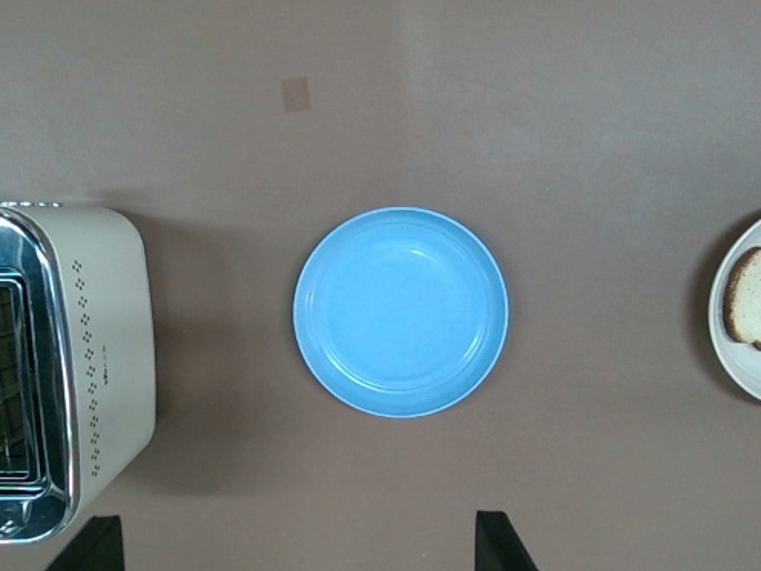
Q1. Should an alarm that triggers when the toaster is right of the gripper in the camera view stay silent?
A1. yes

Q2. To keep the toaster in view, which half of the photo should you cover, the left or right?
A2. right

